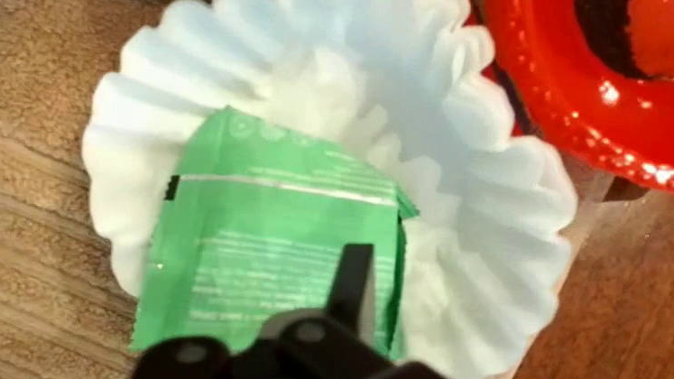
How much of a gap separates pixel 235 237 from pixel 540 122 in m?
0.106

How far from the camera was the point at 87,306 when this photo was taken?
26.5 cm

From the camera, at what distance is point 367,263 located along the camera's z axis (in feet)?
0.475

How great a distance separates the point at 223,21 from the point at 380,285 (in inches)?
4.01

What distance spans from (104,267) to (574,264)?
186mm

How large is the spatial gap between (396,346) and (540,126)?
9.2 cm

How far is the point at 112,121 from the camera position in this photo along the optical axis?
23.1 centimetres

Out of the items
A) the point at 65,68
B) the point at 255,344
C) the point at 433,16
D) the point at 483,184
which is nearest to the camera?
the point at 255,344

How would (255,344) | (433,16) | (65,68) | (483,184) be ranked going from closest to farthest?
(255,344) → (433,16) → (483,184) → (65,68)

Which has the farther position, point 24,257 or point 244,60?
point 24,257

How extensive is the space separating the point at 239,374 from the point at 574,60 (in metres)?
0.171

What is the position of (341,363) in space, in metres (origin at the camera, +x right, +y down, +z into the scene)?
(0.001, 0.028, 0.106)

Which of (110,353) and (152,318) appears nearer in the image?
(152,318)

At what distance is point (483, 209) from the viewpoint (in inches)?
9.21

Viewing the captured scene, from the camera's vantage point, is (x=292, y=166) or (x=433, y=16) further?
(x=292, y=166)

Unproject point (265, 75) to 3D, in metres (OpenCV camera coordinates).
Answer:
(-0.025, -0.042, 0.248)

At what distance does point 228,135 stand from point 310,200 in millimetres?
36

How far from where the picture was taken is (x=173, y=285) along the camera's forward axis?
0.217 m

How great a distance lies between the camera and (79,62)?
262 millimetres

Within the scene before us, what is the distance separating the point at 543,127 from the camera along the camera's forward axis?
8.32 inches

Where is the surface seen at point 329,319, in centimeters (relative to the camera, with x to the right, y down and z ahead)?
(-0.1, 2.3, 12.0)

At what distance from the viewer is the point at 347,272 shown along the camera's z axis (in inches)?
5.49

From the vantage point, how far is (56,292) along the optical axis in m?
0.266
